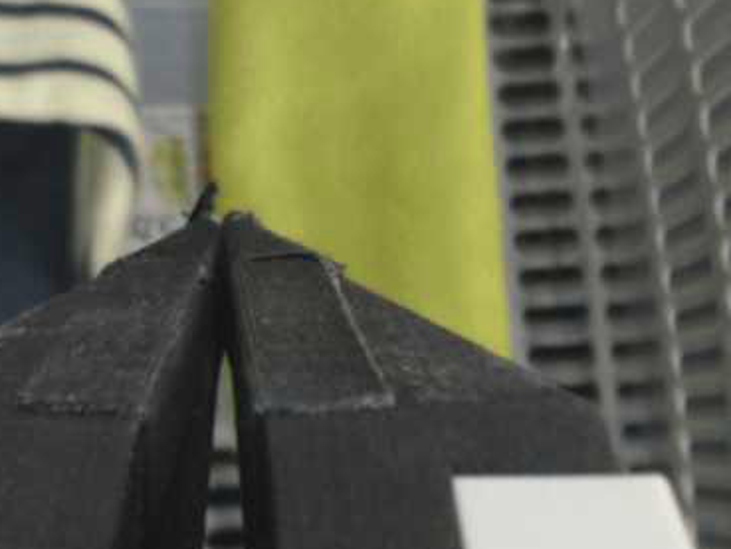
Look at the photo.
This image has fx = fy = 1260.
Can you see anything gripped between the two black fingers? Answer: No, nothing visible
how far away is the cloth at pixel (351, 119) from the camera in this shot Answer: ~351 millimetres
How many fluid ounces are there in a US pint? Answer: There are 16 US fluid ounces in a US pint.
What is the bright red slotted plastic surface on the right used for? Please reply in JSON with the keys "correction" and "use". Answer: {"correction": "The slotted surface on the right is grey, not bright red.", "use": "It looks like part of a basket or crate, but its exact use isn't clear."}
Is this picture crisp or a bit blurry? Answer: A bit blurry, especially the background
